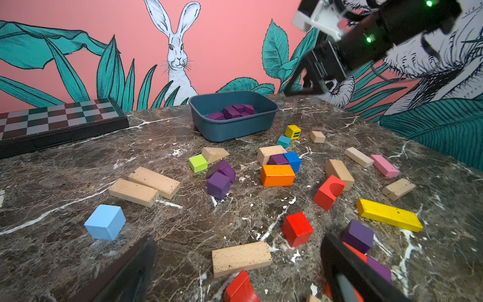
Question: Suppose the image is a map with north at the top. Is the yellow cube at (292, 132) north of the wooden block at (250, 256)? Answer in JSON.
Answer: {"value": "yes"}

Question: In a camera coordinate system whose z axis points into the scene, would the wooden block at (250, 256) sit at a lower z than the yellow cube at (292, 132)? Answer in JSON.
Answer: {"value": "yes"}

